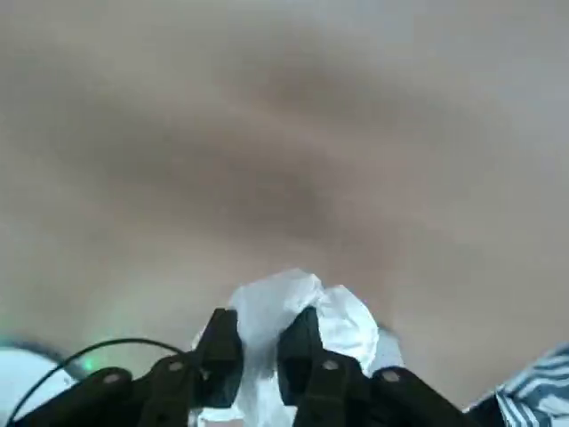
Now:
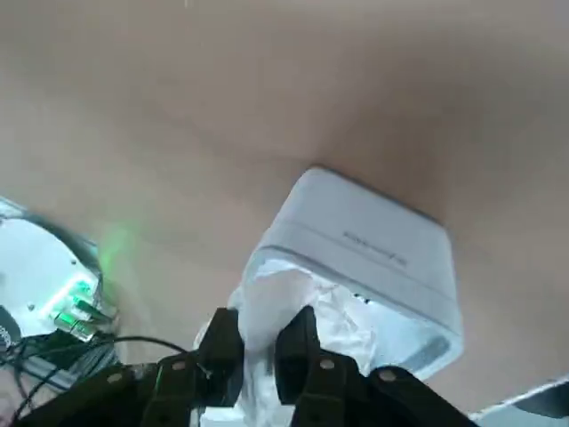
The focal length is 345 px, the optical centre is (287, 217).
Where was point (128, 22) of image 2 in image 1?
[166, 214]
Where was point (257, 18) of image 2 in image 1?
[270, 219]
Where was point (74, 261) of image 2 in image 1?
[65, 378]
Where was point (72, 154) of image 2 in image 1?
[84, 292]
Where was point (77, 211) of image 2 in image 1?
[75, 333]
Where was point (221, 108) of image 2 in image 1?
[235, 265]
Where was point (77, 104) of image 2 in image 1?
[101, 259]
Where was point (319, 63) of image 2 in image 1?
[311, 244]
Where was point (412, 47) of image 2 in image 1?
[370, 239]
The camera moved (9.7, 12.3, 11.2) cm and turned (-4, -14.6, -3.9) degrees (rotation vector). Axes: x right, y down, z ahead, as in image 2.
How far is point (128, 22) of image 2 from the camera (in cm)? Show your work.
Same point in image 1: (166, 214)
Lens distortion: small
Without the rotation = (166, 214) rotated by (4, 14.6, 3.9) degrees = (259, 186)
Parallax in y = 186 − 22 = 164 px
Pixels from centre = 186 − 217 = -31 px
Depth = (focal length × move down − pixels from centre × move ahead) / parallax = (345 × 12.3 − (-31) × 11.2) / 164 = (4243.5 − (-347.2)) / 164 = 4590.7 / 164 = 28.0 cm
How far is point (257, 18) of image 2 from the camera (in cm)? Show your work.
Same point in image 1: (270, 219)
Lens distortion: small
Without the rotation = (270, 219) rotated by (4, 14.6, 3.9) degrees = (360, 196)
Parallax in y = 196 − 18 = 178 px
Pixels from centre = 196 − 217 = -21 px
Depth = (focal length × move down − pixels from centre × move ahead) / parallax = (345 × 12.3 − (-21) × 11.2) / 178 = (4243.5 − (-235.2)) / 178 = 4478.7 / 178 = 25.2 cm
